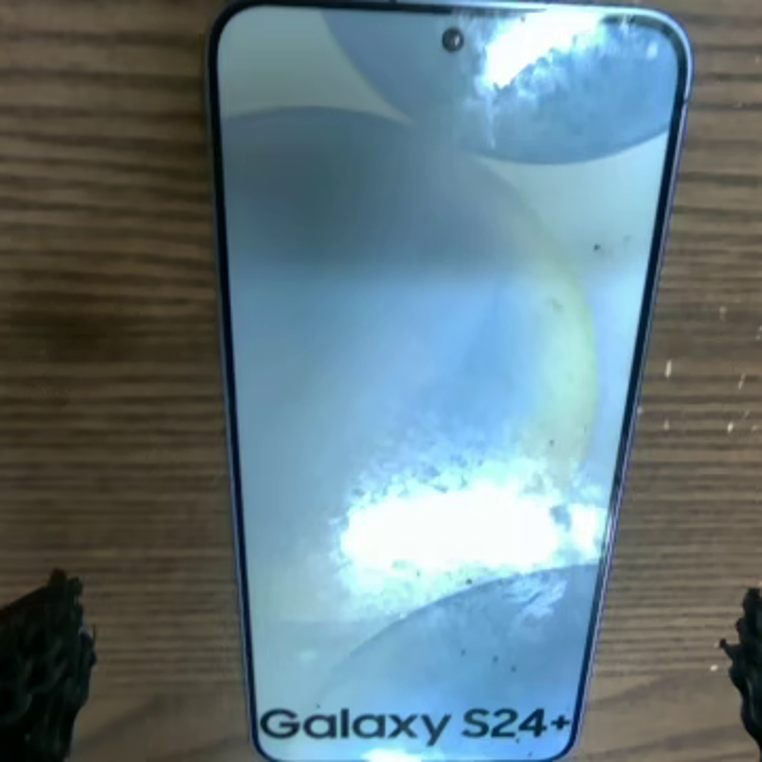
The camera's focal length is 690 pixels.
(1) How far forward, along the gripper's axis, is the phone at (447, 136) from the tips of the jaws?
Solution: About 43 mm.
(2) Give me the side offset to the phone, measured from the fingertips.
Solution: Right by 5 mm.
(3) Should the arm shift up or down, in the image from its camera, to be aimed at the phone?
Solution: Up.
